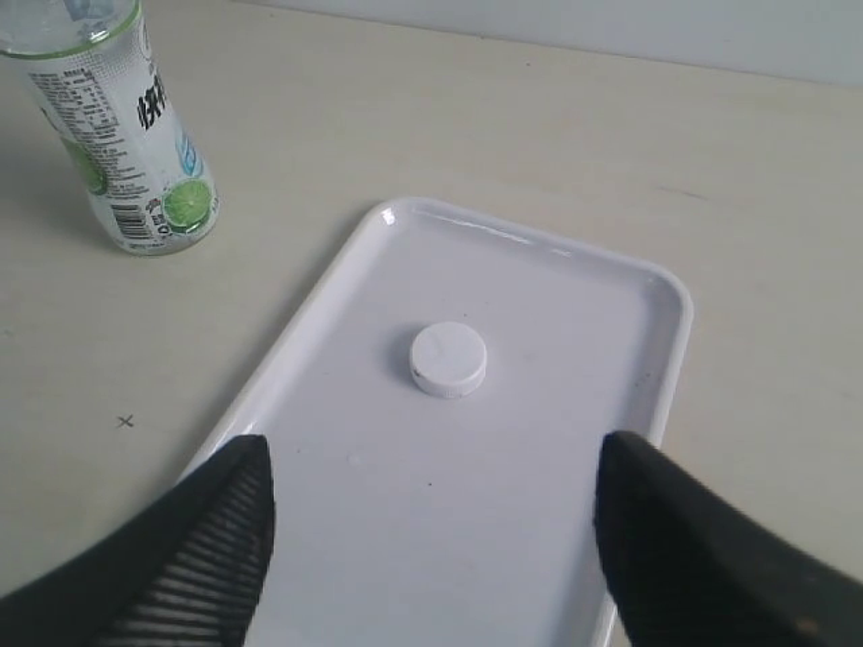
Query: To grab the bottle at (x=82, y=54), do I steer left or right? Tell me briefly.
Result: That's left.
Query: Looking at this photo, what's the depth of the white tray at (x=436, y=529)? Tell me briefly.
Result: The depth is 11.8 in.
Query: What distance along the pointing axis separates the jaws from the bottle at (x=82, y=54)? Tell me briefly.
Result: About 8.8 in, forward only.
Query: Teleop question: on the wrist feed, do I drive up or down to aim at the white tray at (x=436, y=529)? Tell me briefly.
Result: Down from the camera's view.
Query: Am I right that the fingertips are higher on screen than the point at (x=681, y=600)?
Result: Yes.
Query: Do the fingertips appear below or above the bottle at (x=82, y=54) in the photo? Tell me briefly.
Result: The fingertips appear below the bottle at (x=82, y=54) in the photo.
